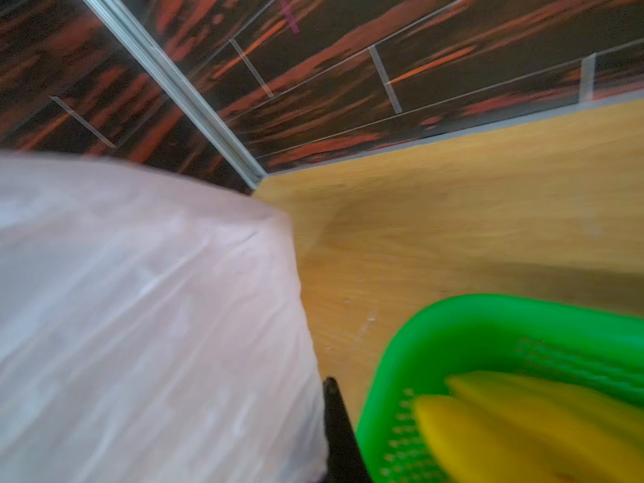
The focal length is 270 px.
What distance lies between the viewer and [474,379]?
165mm

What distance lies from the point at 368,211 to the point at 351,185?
0.082m

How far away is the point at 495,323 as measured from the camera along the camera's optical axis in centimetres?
16.5

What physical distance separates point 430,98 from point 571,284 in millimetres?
298

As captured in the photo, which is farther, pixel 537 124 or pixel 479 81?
pixel 479 81

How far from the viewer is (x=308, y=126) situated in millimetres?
555

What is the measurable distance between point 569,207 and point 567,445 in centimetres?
23.4

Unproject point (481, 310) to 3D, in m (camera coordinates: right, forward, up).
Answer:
(0.098, 0.168, -0.040)

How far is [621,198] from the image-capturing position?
0.798ft

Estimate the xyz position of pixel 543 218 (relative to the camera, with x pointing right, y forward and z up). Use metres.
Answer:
(0.220, 0.270, 0.021)

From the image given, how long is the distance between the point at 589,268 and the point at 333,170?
40.2cm

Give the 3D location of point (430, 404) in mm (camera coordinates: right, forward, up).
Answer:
(60, 152, -85)

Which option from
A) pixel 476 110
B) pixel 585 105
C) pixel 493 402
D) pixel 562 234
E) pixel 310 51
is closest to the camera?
pixel 493 402

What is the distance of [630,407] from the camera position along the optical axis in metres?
0.133

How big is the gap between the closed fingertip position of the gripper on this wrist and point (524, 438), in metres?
0.096

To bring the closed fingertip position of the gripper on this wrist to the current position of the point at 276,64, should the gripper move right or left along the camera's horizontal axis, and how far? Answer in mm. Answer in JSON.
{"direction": "left", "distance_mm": 77}

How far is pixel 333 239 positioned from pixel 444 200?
16.8 centimetres

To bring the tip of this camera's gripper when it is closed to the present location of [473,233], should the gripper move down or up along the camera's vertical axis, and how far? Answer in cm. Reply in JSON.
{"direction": "up", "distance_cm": 5.8}

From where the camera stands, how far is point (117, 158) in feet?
1.817

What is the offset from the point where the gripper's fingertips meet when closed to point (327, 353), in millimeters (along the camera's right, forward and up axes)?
(9, 226, -74)

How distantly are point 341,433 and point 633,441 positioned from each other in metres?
0.132

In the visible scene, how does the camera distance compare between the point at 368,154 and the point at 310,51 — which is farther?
the point at 368,154

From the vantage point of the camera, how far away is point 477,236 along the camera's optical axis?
29.9 cm

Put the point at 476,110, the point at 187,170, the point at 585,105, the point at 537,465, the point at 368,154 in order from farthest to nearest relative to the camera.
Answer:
the point at 187,170, the point at 368,154, the point at 476,110, the point at 585,105, the point at 537,465

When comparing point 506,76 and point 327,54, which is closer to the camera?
point 506,76

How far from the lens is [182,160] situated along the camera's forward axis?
2.132 ft

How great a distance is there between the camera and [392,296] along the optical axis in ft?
1.035
